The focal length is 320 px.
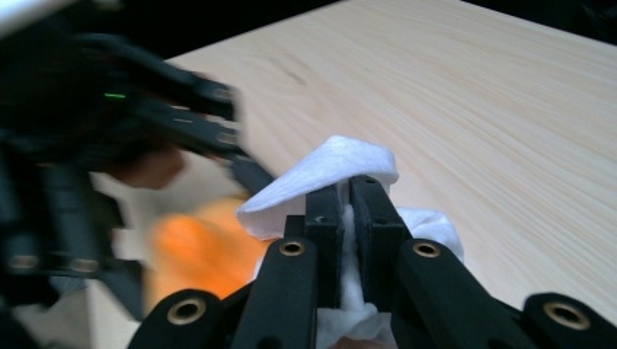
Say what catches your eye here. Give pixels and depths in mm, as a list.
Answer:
- toy (197,252): 103 mm
- white wipe (342,169): 104 mm

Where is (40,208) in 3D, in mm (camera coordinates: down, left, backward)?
(14, 109, -128)

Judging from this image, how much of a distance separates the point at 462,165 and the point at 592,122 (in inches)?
5.46

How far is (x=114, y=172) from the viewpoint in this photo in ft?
0.547

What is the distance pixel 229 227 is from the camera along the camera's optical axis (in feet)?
0.374

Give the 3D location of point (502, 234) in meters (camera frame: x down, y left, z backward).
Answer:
(0.042, -0.139, -0.224)

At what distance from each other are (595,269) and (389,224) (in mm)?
212

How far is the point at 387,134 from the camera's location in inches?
12.18

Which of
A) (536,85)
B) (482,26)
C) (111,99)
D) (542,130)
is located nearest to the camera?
(111,99)

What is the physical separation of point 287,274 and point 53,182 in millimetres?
121

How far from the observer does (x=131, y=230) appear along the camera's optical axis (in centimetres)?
26.1

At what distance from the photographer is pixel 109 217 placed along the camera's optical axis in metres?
0.138

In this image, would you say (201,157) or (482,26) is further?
(482,26)

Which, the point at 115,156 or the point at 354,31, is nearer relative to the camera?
the point at 115,156

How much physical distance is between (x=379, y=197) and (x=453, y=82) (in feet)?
1.075

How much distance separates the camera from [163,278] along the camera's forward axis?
0.355ft

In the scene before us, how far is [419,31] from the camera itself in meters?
0.456

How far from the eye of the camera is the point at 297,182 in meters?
0.100
